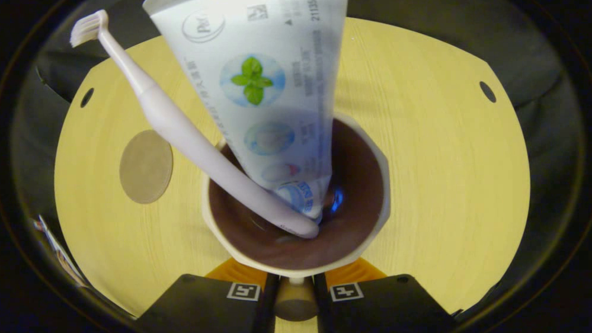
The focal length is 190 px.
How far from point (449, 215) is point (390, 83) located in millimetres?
208

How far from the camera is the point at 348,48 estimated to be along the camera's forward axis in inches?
9.06

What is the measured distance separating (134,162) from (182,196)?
0.09m

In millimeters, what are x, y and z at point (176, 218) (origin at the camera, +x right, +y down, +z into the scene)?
(-122, 62, 163)

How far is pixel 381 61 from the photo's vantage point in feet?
0.74

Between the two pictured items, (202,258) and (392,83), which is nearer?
(202,258)

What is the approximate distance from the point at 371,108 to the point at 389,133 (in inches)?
1.52

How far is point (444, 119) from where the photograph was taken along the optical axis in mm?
204

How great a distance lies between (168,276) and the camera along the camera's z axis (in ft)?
0.47

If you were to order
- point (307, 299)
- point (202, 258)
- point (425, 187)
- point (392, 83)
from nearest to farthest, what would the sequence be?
1. point (307, 299)
2. point (202, 258)
3. point (425, 187)
4. point (392, 83)

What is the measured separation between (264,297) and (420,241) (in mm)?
178

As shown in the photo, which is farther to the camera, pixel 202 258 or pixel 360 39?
pixel 360 39

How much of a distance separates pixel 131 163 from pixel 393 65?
1.312ft

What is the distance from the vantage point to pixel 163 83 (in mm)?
209

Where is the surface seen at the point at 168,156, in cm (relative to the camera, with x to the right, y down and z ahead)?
(-14.3, -1.1, 18.0)

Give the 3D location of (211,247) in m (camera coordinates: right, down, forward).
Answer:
(-0.081, 0.090, 0.157)

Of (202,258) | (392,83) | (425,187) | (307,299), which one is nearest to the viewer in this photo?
(307,299)

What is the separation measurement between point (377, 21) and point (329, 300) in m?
0.46

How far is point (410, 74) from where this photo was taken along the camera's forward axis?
0.22 meters

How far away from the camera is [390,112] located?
0.20 m

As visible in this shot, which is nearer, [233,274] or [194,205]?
[233,274]

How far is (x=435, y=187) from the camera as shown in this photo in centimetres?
17.8

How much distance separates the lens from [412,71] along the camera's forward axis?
0.739 ft
